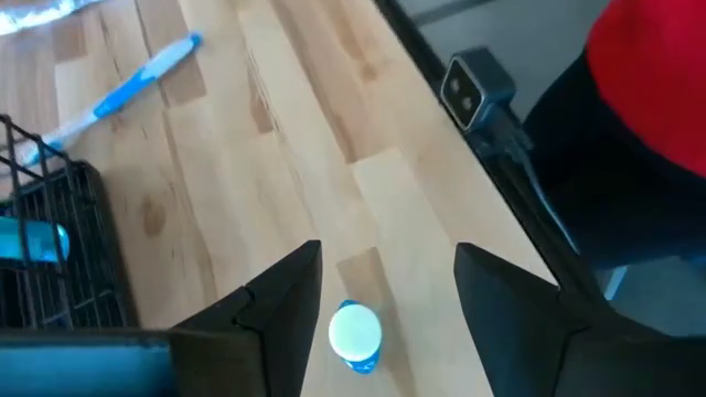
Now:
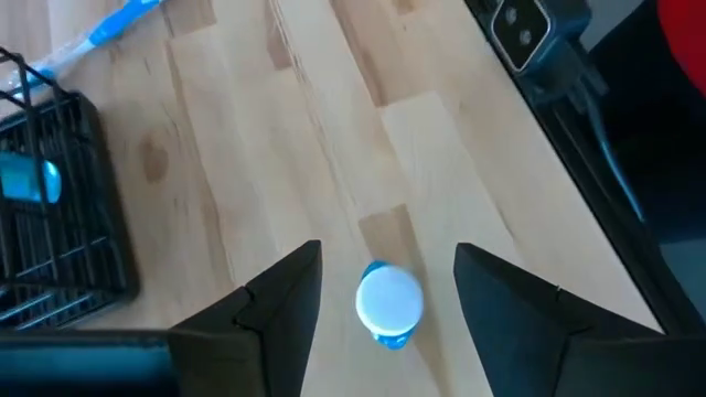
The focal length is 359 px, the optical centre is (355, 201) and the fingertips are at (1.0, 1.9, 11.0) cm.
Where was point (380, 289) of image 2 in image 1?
[351, 320]
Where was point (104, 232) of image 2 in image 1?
[109, 285]
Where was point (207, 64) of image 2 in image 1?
[199, 131]
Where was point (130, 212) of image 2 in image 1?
[132, 265]
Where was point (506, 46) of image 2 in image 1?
[455, 109]
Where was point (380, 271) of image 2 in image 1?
[350, 308]
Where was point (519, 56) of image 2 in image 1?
[464, 117]
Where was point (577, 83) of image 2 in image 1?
[511, 140]
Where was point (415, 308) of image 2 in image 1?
[377, 338]
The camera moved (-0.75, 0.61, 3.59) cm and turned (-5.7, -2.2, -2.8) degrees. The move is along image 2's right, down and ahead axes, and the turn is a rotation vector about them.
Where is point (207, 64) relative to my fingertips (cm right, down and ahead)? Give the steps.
In image 1: (199, 131)
Lens distortion: small
With the camera's turn undone = (199, 131) rotated by (5.7, 2.2, 2.8) degrees = (216, 87)
Shift in y = 87 − 64 = 23 px
Pixels from centre = 87 − 201 = -114 px
Depth = (focal length × move down − pixels from centre × move ahead) / shift = (359 × 0.61 − (-114) × 3.59) / 23 = (218.99 − (-409.26)) / 23 = 628.25 / 23 = 27.3 cm
Right of the camera = (x − centre x) × depth / focal length = (207 − 355) × 27.3 / 359 = -11.3 cm
Down from the camera = (y − centre y) × depth / focal length = (64 − 201) × 27.3 / 359 = -10.4 cm
From the fingertips = (right, down, depth) − fingertips = (-11.3, -10.4, 27.3) − (1.0, 1.9, 11.0) = (-12.3, -12.3, 16.3) cm
Between the fingers? no
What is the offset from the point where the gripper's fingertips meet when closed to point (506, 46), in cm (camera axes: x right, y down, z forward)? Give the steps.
In image 1: (455, 109)
Lens distortion: small, but the point shifts too little to triangulate reliably
Estimated depth ≈ 23.5 cm
Right of the camera = (x − centre x) × depth / focal length = (506 − 355) × 23.5 / 359 = 9.9 cm
Down from the camera = (y − centre y) × depth / focal length = (46 − 201) × 23.5 / 359 = -10.1 cm
From the fingertips = (right, down, depth) − fingertips = (9.9, -10.1, 23.5) − (1.0, 1.9, 11.0) = (8.9, -12.0, 12.5) cm
Between the fingers? no
